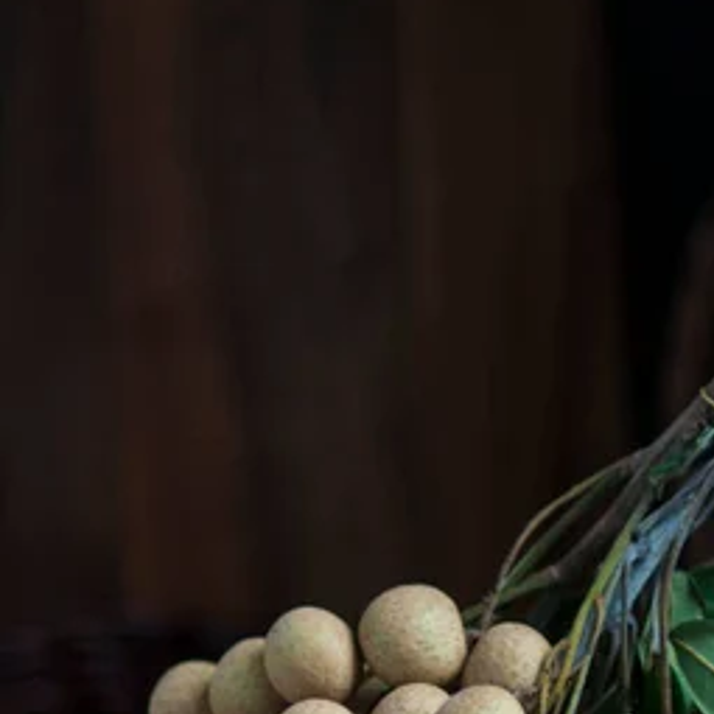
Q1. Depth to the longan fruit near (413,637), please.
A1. It's 83.4 cm away.

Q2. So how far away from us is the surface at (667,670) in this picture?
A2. Its depth is about 84.0 cm.

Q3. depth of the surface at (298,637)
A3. Roughly 83.3 cm from the viewpoint.

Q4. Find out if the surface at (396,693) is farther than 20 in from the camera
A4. yep

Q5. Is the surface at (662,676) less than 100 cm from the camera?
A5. yep

